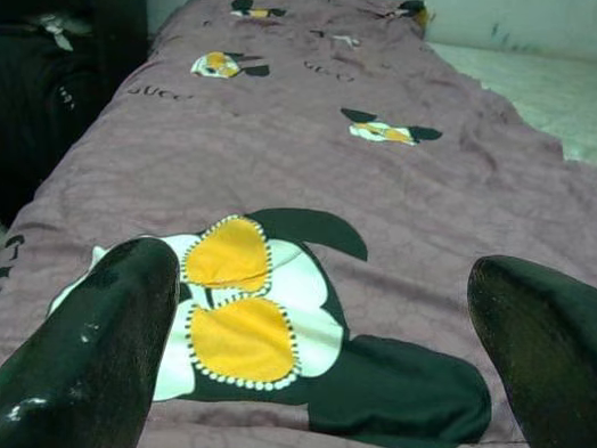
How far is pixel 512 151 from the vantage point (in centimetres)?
60.2

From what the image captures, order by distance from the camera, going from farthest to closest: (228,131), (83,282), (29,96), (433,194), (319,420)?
(29,96)
(228,131)
(433,194)
(319,420)
(83,282)

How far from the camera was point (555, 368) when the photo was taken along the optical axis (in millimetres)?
70

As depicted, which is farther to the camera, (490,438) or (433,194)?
(433,194)

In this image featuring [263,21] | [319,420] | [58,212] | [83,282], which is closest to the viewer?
[83,282]

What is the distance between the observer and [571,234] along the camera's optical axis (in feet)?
1.419

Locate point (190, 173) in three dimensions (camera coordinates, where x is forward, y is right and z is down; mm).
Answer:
(459, -107, -49)

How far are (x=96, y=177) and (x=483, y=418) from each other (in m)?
0.384

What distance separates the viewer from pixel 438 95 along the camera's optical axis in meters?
0.781

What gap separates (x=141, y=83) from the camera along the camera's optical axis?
699 mm

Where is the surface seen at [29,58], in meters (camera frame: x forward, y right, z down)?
(0.864, -0.501, -0.307)

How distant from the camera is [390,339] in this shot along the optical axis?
0.950ft

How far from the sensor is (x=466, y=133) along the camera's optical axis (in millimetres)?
640

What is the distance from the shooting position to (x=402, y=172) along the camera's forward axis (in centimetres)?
50.4

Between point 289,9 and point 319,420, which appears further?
point 289,9

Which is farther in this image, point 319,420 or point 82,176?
point 82,176

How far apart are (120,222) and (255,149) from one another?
0.196 m

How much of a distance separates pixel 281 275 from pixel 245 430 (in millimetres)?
136

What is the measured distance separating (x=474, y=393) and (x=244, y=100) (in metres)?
0.523

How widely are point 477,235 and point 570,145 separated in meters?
0.429

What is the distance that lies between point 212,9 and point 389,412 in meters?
1.059

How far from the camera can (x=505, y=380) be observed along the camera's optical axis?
0.087 metres

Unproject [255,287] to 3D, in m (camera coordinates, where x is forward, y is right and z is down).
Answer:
(0.318, -0.030, 0.044)
